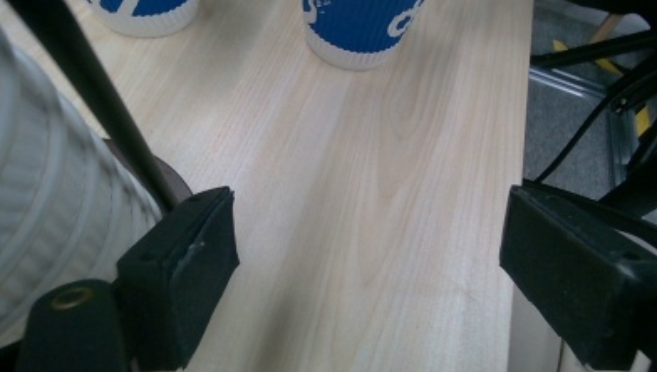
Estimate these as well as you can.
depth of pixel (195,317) About 0.075 m from the camera.
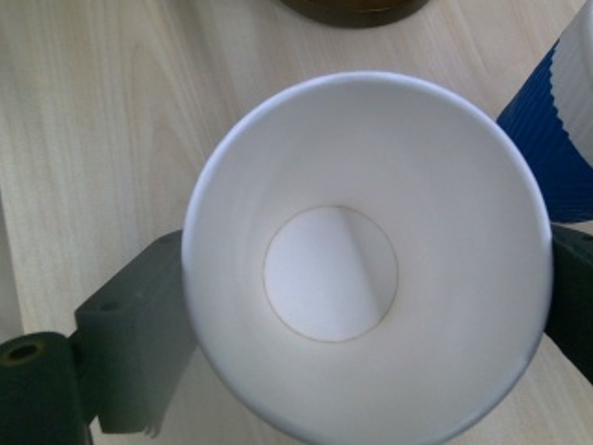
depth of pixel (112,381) About 0.067 m from the camera.
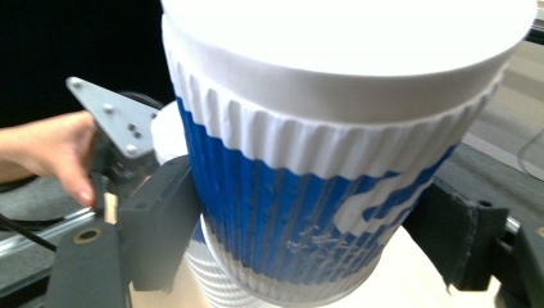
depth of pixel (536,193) About 1.347 m from the camera.
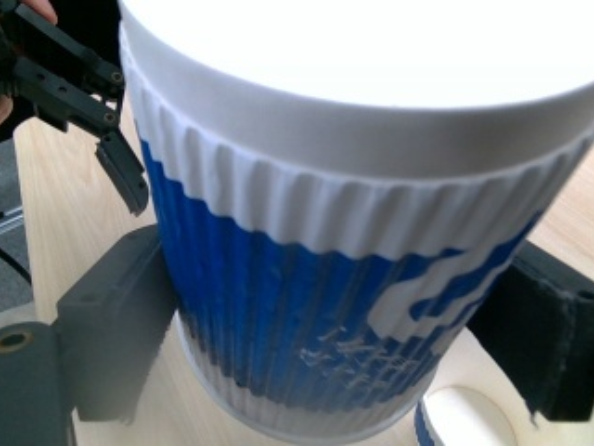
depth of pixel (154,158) About 0.054 m from the camera.
